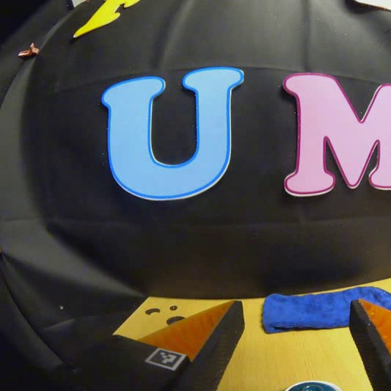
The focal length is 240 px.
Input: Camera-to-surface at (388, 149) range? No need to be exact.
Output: 39 centimeters
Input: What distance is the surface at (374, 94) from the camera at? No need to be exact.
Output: 38 centimeters
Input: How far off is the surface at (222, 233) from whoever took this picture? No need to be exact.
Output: 54 centimeters
